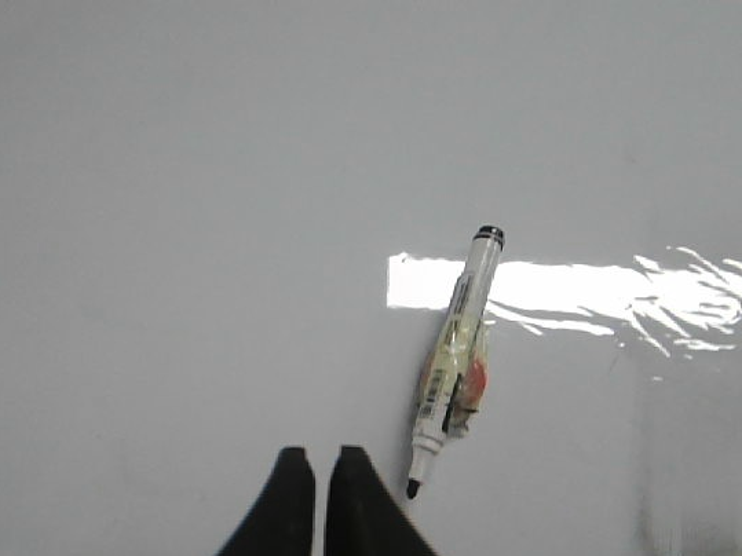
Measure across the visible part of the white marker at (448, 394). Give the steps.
True span ≈ 13.8 cm
Endpoints: (415, 496), (503, 232)
Span in the image = √((503 − 415)² + (496 − 232)²) = 278 px
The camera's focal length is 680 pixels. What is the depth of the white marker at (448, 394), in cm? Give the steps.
Depth = focal length × true span ÷ span in the image = 680 × 13.8 ÷ 278 = 33.8 cm
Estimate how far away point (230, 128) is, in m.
0.400
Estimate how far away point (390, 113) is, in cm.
40.6
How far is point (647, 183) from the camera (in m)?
0.387
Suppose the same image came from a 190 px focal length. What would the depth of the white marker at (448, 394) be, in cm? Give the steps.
Depth = focal length × true span ÷ span in the image = 190 × 13.8 ÷ 278 = 9.4 cm
